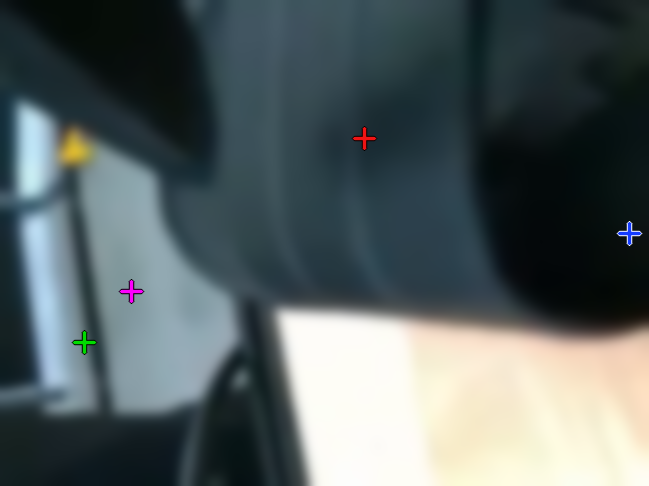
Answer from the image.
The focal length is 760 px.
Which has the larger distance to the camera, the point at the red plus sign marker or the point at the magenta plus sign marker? point at the magenta plus sign marker
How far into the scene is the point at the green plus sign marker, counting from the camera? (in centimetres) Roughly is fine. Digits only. 208
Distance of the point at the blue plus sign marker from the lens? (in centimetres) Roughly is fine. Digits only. 12
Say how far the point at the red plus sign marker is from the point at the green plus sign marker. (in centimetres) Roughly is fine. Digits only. 208
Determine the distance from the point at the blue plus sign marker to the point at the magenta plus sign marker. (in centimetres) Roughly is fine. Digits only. 185
